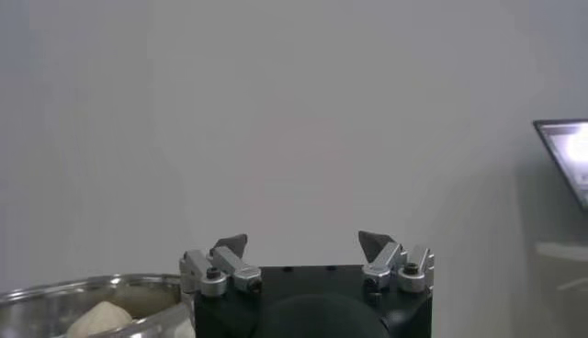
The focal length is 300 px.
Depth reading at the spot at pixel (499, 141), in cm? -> approx. 67.8 cm
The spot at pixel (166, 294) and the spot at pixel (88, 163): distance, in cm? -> approx. 43.0 cm
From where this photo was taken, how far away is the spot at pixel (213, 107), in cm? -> approx. 70.5 cm
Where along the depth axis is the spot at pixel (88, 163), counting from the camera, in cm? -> approx. 69.4 cm
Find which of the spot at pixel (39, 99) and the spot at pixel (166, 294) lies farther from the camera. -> the spot at pixel (39, 99)
